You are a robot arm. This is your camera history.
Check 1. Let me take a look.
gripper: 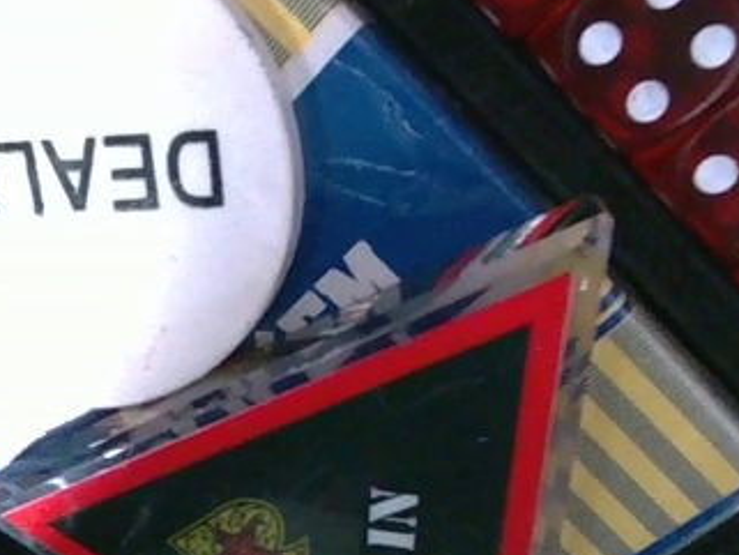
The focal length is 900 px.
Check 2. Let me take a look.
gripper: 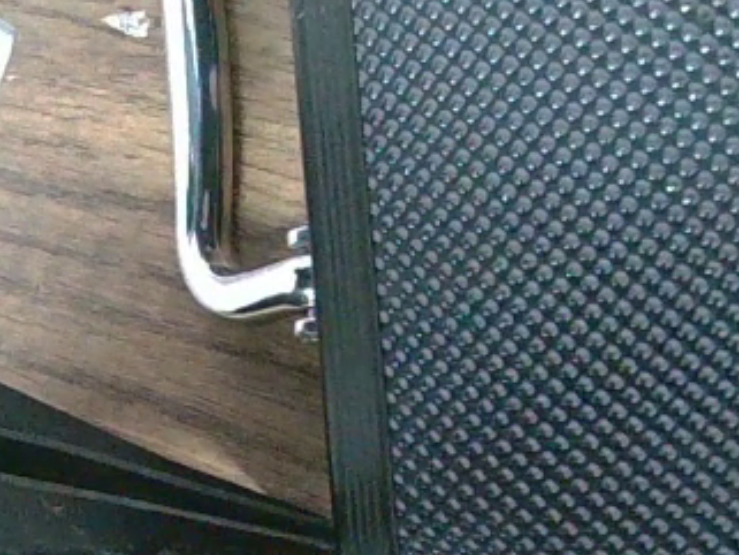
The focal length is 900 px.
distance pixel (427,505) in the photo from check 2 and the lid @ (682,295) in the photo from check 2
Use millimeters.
35 millimetres

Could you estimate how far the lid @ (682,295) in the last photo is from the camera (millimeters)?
99 millimetres

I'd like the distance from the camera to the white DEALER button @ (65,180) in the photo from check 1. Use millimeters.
82 millimetres

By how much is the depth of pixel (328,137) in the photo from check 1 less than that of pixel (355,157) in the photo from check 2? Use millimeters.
22 millimetres

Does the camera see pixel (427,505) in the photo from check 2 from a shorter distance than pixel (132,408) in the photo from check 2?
yes

